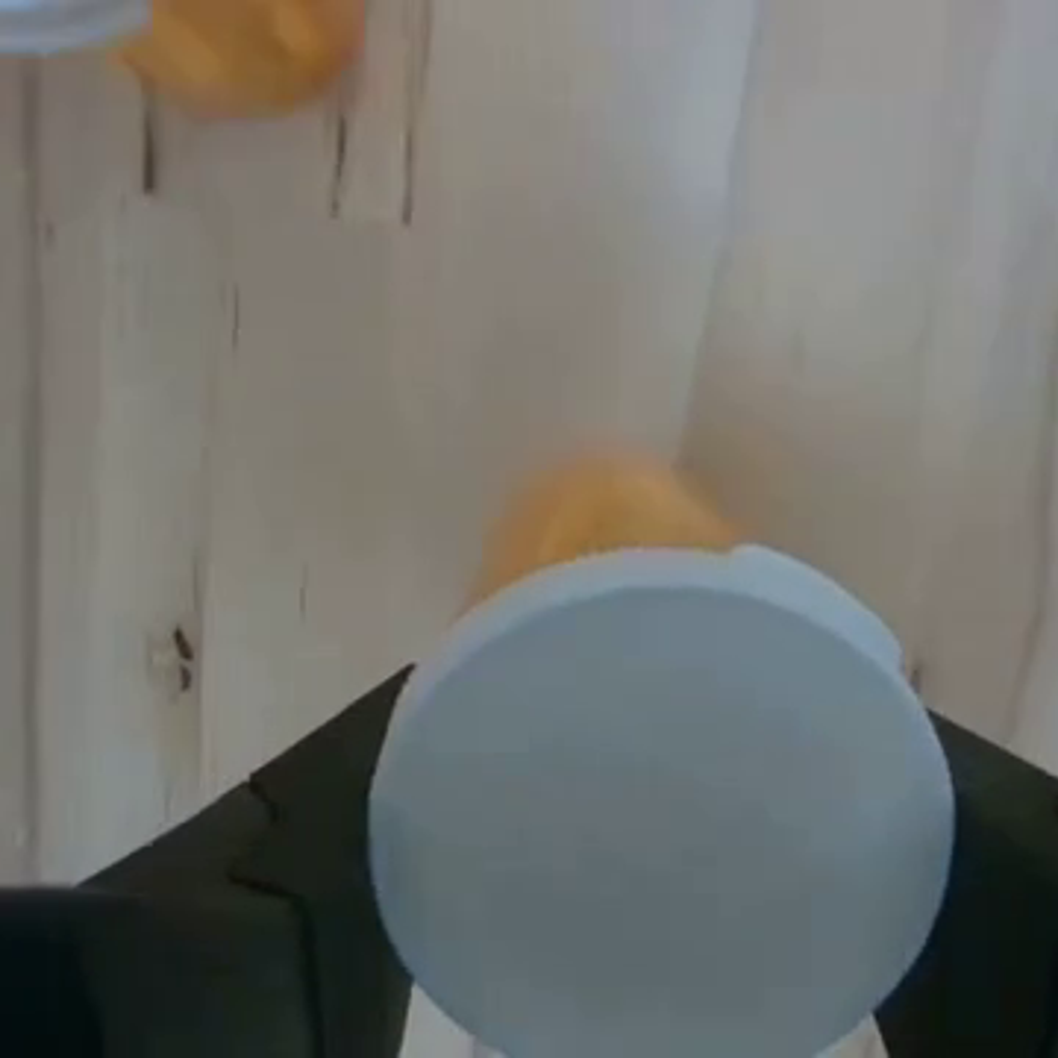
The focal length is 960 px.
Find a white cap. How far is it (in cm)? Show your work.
Location: (662, 809)
Endpoints: (371, 802), (950, 802)
Apparent size = 950 - 371 = 579 px
True size ≈ 4.4 cm
Distance from the camera = focal length × true size / apparent size = 960 × 4.4 / 579 = 7.3 cm
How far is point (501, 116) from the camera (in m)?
0.133
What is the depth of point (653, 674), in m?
0.069
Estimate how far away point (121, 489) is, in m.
0.145
